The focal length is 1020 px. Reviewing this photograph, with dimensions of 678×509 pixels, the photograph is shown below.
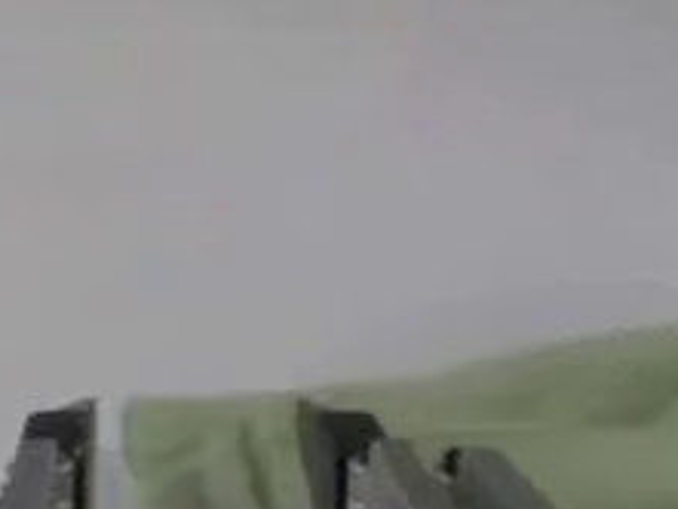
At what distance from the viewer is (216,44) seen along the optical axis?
0.511 metres

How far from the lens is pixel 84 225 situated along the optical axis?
0.387m

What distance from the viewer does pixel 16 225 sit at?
382mm

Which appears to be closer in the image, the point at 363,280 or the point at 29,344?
the point at 29,344

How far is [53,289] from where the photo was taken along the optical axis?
14.07 inches

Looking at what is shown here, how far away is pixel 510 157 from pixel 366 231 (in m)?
0.089

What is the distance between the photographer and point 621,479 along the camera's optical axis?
307 mm

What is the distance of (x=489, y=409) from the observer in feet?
1.102

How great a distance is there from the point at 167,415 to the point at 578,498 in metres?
0.119

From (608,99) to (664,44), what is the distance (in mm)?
72

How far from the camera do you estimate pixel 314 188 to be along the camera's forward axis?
0.424m

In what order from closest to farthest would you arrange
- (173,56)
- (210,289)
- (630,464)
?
(630,464)
(210,289)
(173,56)

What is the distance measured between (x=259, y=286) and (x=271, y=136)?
0.100 meters

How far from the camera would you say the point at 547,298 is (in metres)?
0.389

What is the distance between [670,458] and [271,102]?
0.238 meters

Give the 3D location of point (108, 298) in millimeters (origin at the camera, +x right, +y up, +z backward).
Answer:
(-83, -16, -357)

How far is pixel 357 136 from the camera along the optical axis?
0.460 meters

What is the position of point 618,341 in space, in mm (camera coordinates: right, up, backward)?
(90, -28, -364)

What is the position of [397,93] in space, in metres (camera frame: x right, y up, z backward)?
(0.026, 0.077, -0.492)

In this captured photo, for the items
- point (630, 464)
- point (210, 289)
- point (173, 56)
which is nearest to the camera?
point (630, 464)

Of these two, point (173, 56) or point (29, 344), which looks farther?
point (173, 56)

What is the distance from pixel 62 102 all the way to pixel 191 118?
0.201 ft
